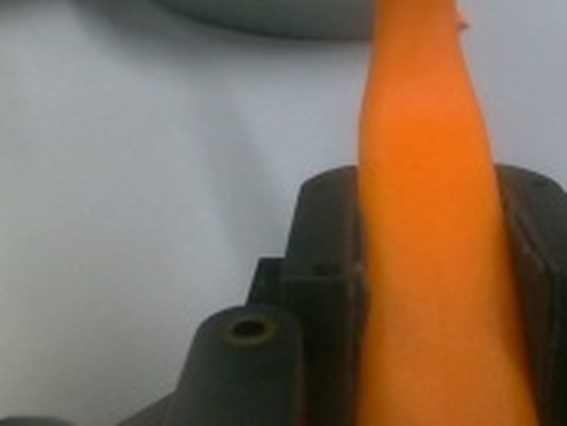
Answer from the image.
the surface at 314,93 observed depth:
24.8 cm
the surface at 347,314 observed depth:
7.6 cm
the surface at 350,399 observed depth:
7.7 cm
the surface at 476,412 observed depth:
7.1 cm
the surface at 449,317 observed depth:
7.8 cm
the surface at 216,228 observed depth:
20.8 cm
